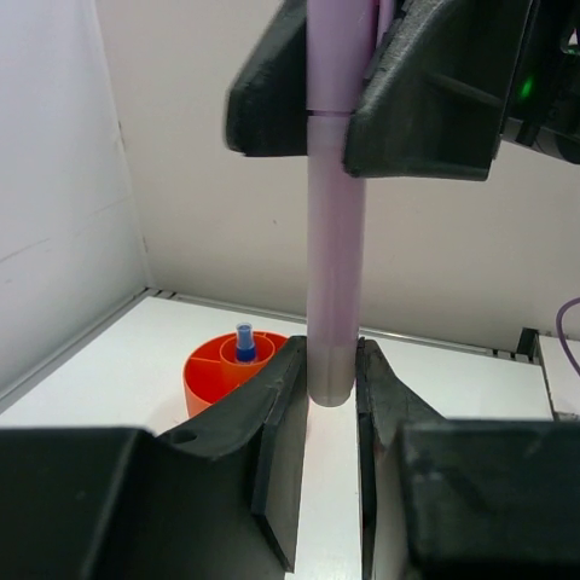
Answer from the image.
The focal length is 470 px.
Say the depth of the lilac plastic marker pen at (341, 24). ~9.6 centimetres
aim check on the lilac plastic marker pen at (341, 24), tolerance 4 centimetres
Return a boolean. false
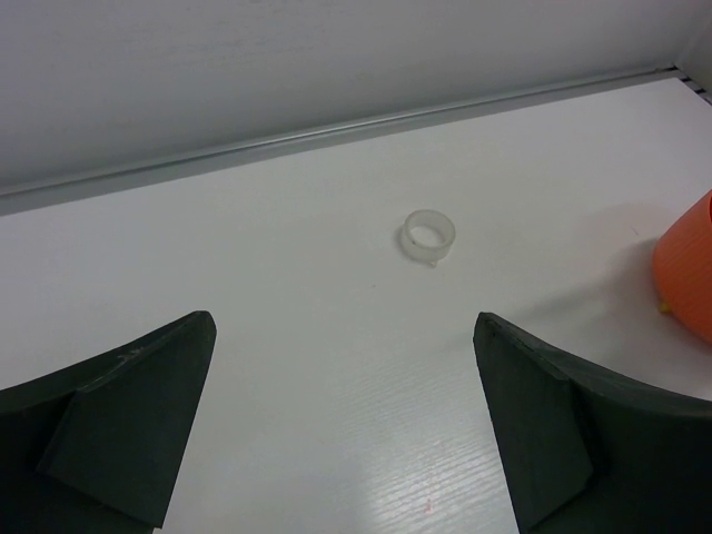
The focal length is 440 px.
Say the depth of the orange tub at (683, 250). ~37.1 centimetres
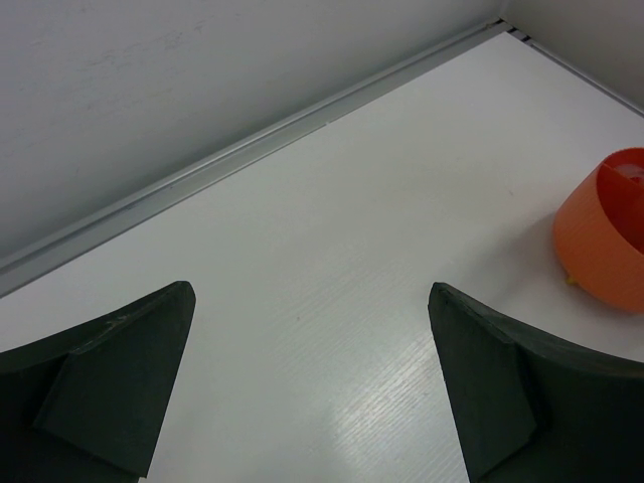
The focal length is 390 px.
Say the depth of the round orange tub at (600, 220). ~33.8 centimetres
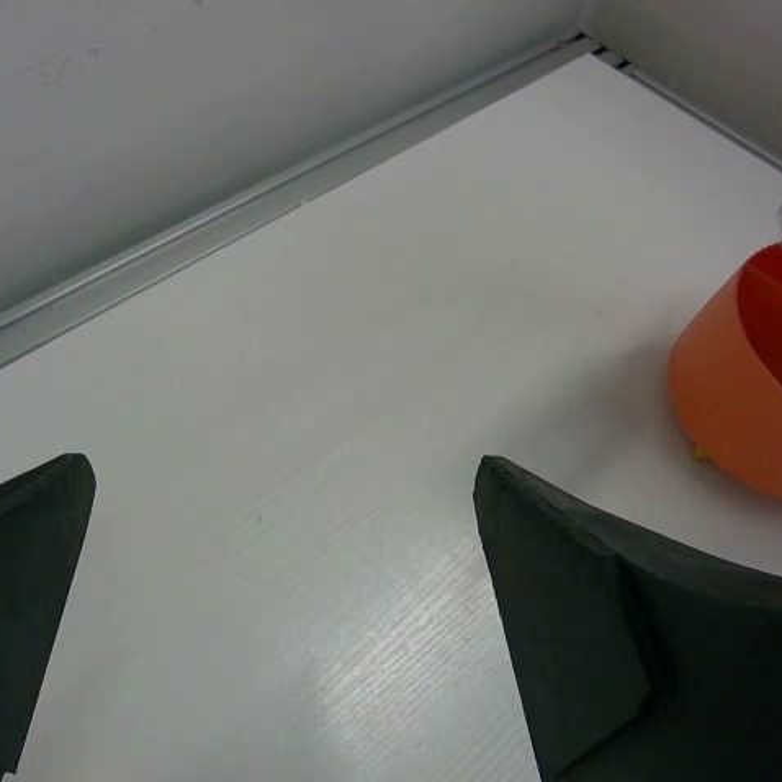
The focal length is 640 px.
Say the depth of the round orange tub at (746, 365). ~34.2 centimetres
